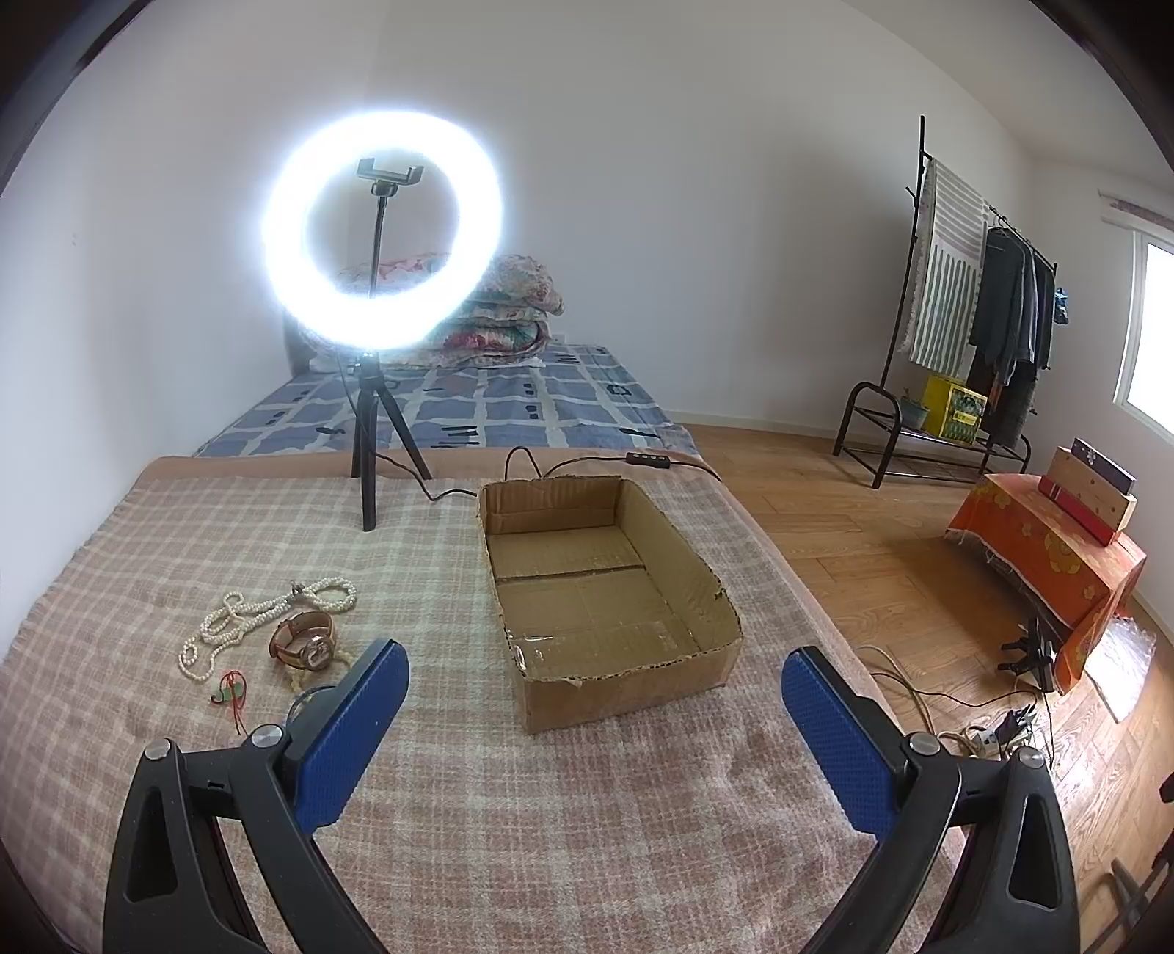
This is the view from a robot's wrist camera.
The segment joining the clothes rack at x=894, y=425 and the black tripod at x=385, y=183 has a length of 180.7 centimeters.
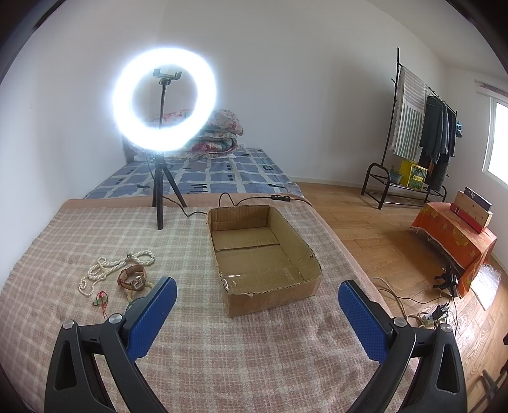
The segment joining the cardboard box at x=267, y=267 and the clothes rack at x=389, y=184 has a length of 165.3 centimeters.
